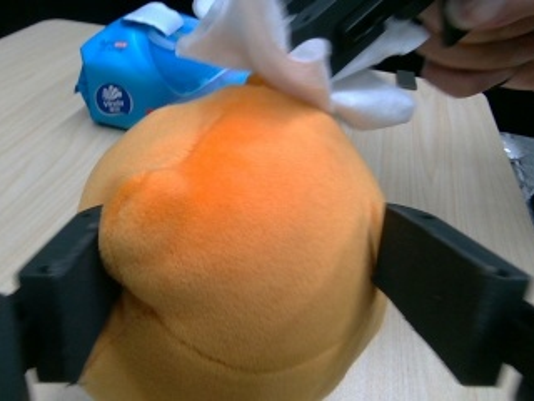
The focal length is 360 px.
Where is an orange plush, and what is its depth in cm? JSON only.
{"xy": [234, 187], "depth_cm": 6.9}
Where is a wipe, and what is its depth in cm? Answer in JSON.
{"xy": [239, 39], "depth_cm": 11.5}
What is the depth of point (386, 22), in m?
0.12
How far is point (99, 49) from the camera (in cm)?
29.3
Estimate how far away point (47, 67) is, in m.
0.42
